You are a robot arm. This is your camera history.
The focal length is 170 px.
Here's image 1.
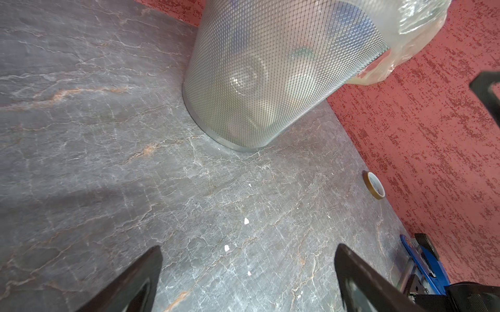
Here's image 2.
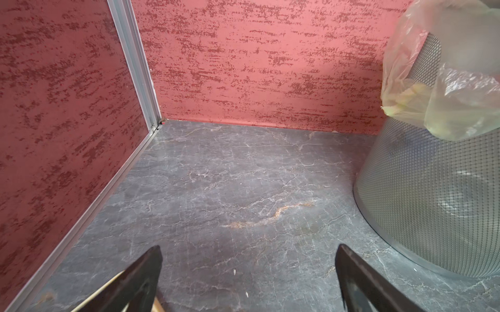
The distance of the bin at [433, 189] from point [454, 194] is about 1.8 centimetres.
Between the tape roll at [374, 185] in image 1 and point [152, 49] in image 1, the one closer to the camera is point [152, 49] in image 1.
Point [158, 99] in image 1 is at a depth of 28.6 centimetres.
